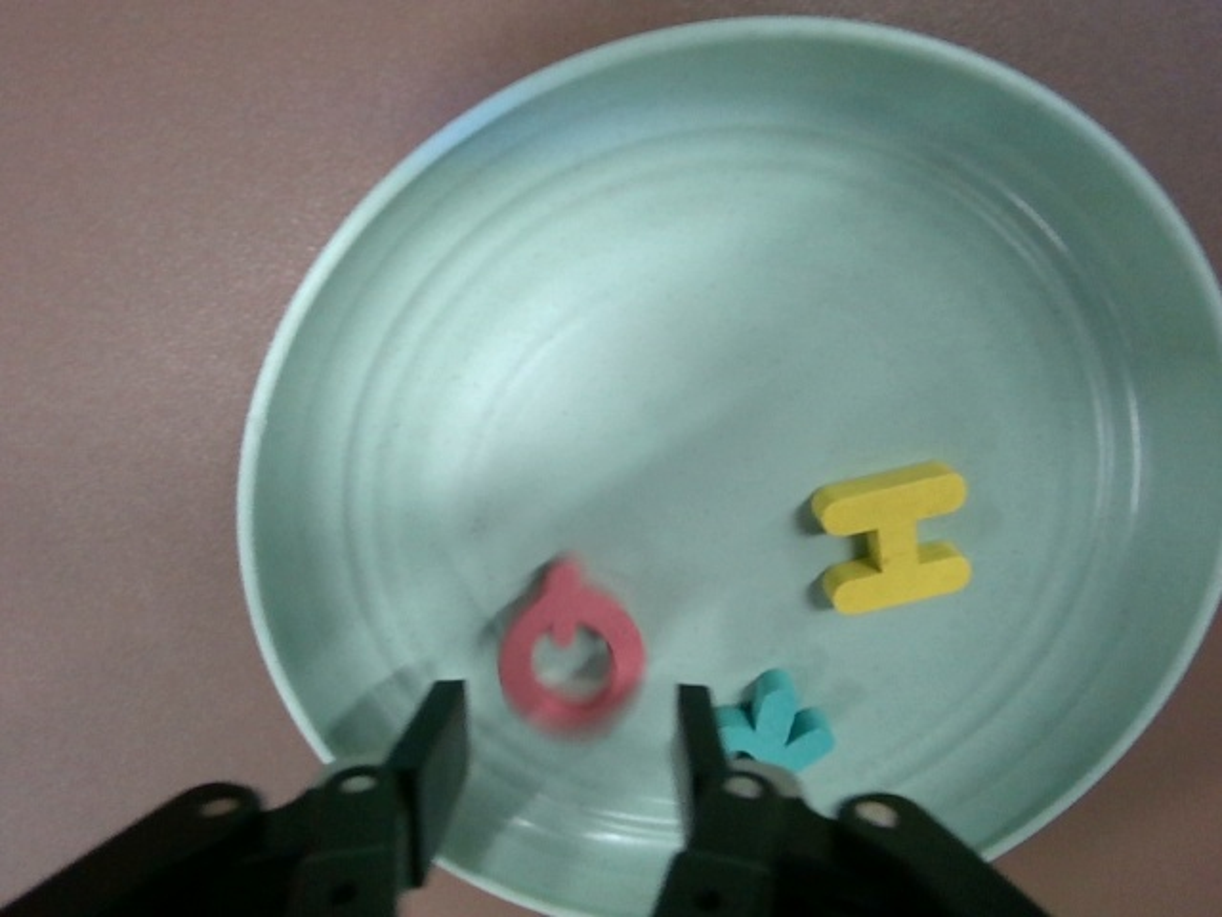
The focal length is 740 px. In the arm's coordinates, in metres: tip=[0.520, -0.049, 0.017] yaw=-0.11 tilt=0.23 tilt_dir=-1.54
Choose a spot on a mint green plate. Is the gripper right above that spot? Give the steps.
Mint green plate: at (722, 268)
Going straight down, the gripper lands at: (571, 702)
Error right in the picture: about 0.035 m
Error up in the picture: about 0.100 m
Picture right, in the arm's axes = (cos(yaw), sin(yaw)) = (cos(-0.11), sin(-0.11)) = (0.994, -0.110)
Picture up, in the arm's axes = (-sin(yaw), cos(yaw)) = (0.110, 0.994)
Move = error right * picture right + error up * picture up = 0.035 * (0.994, -0.110) + 0.100 * (0.110, 0.994) = (0.046, 0.096) m
Goal = tip + move = (0.520, -0.049) + (0.046, 0.096) = (0.566, 0.047) m
Distance to move = sqrt(0.046^2 + 0.096^2) = 0.106 m
Lined up (within 0.02 m)? 0.106 >= 0.02, so no
